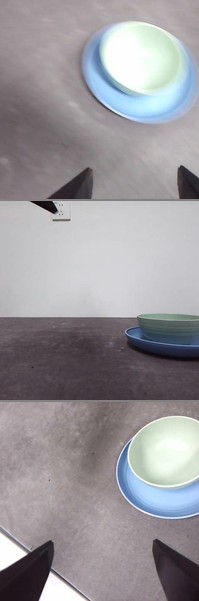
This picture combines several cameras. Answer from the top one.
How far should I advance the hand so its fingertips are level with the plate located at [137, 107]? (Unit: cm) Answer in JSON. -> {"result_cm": 29.0}
